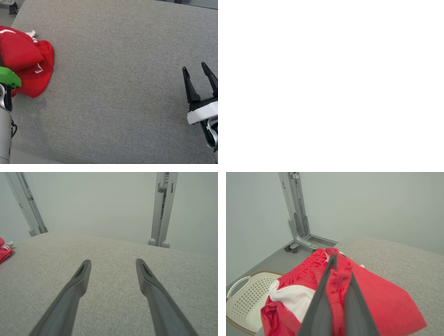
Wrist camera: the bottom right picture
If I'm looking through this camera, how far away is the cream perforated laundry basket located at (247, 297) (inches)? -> Approx. 21.0 inches.
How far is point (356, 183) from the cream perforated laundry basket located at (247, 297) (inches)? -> Approx. 30.7 inches.
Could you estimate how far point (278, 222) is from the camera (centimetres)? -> Approx. 72.6 centimetres.
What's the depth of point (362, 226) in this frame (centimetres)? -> Approx. 71.8 centimetres.
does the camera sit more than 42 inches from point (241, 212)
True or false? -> False.
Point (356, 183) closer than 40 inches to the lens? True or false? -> True.
